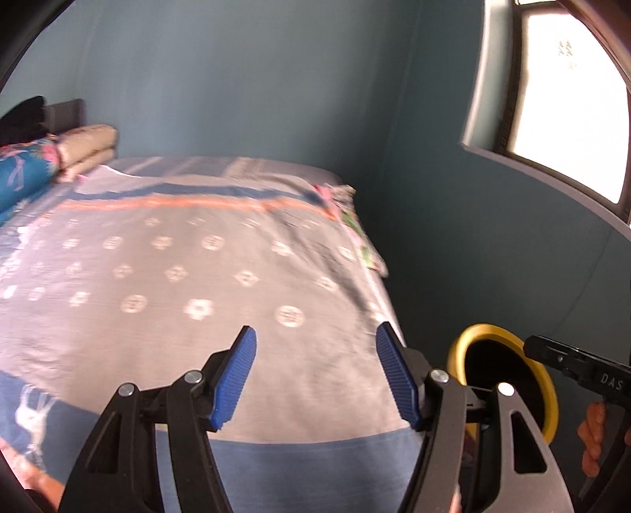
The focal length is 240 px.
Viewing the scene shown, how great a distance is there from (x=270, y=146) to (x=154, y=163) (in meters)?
0.806

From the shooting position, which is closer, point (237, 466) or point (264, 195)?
point (237, 466)

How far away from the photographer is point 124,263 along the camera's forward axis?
0.420 metres

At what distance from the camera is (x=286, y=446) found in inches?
8.98

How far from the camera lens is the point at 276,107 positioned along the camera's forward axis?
1321mm

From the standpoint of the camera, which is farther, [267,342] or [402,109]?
[402,109]

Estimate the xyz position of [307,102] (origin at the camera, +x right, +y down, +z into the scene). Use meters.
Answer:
(-0.054, -1.080, 1.312)

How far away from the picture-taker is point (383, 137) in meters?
1.460

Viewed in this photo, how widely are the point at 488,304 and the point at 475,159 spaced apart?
512 millimetres

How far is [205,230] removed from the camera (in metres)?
0.558

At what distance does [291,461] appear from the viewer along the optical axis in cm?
21.3

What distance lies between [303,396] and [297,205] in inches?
22.19

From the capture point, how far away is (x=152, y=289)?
0.390 meters

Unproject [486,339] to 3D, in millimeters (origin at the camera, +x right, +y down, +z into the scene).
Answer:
(323, 135, 363)

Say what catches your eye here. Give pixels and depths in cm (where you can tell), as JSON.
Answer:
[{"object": "teal pillow", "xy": [24, 178]}, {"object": "window", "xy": [568, 99]}, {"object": "grey bedspread", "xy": [178, 276], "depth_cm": 43.1}]

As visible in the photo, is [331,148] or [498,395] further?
[331,148]

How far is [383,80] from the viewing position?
3.986ft

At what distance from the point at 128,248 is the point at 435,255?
41.26 inches
